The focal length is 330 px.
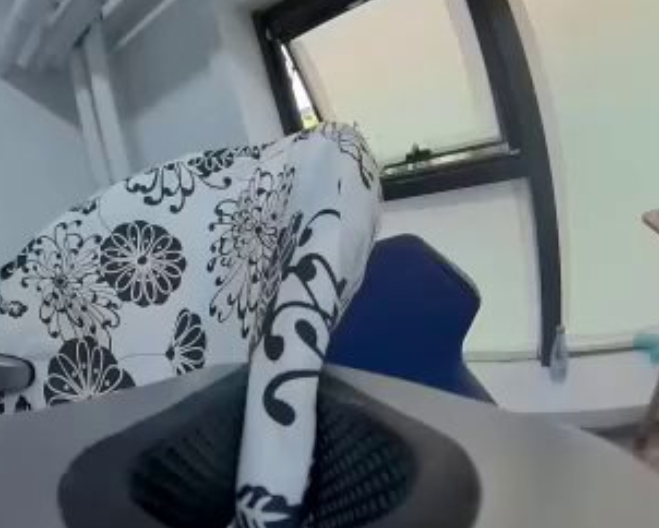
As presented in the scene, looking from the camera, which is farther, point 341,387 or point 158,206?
point 158,206

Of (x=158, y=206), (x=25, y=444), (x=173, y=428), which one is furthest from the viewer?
(x=158, y=206)

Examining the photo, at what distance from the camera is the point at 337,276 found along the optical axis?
101mm

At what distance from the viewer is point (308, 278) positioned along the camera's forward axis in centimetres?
9.9

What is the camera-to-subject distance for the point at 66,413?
0.064 meters

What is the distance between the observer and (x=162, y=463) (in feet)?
0.223

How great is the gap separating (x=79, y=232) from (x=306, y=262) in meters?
0.244

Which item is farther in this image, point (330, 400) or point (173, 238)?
point (173, 238)

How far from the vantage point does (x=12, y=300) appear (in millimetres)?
207

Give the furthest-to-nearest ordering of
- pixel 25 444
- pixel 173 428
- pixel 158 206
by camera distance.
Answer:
1. pixel 158 206
2. pixel 173 428
3. pixel 25 444

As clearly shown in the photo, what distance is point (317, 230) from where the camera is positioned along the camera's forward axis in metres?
0.103

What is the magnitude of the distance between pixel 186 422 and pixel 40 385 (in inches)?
9.50

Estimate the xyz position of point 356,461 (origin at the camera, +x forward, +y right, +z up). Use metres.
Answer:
(0.088, 0.008, -0.054)

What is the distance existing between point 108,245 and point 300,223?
0.691ft

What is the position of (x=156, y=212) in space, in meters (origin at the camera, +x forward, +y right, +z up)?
(0.222, -0.129, 0.035)

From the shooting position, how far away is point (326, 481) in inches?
3.89

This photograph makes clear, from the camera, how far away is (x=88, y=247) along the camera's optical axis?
0.232 metres

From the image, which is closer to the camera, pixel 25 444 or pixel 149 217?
pixel 25 444

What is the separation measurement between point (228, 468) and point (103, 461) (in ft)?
0.170

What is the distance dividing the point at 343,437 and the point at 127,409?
57mm

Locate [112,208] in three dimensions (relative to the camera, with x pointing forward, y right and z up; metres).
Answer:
(0.234, -0.179, 0.040)

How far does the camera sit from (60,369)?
0.692 feet

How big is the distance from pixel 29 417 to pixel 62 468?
0.023 m
